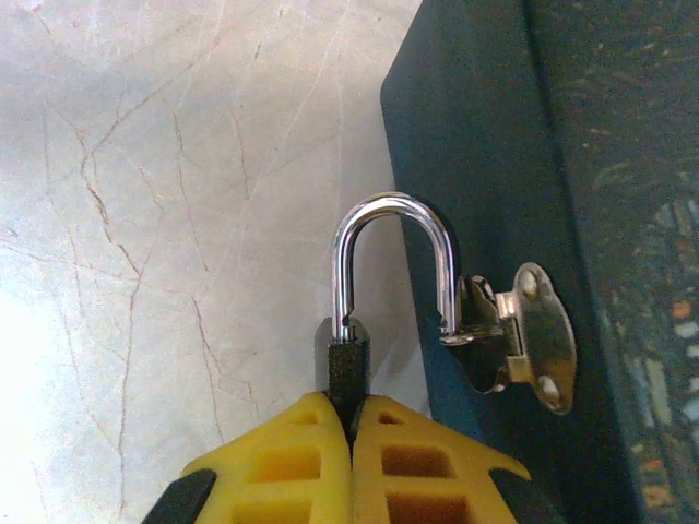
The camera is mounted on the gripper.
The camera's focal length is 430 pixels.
Need to know if the spot at pixel (145, 61) is further from the camera than the tiny black padlock near (345, 359). Return a boolean. -> true
The blue painted tin near (470, 164) to the tiny black padlock near (345, 359), how far? -> The distance is about 4.6 cm.
Which of the spot at pixel (634, 40) and the spot at pixel (426, 382) is at the front, depth-wise? -> the spot at pixel (634, 40)
